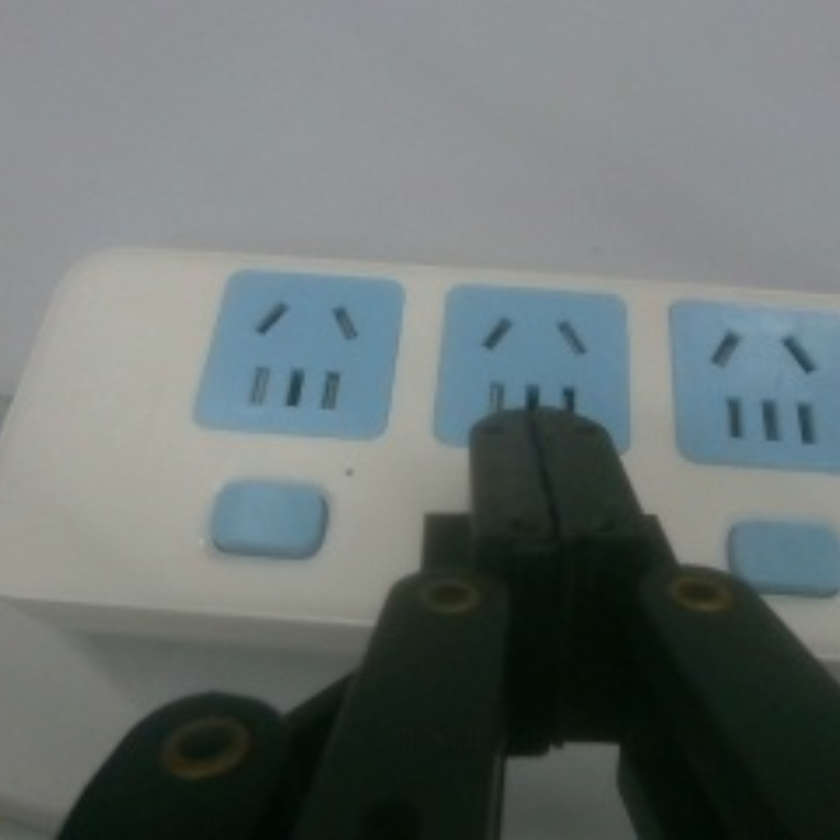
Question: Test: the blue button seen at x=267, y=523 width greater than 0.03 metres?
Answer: No

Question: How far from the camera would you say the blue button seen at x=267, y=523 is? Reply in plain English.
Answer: Approximately 0.123 metres.

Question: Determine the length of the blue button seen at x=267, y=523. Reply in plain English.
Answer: I'd guess 0.019 metres.

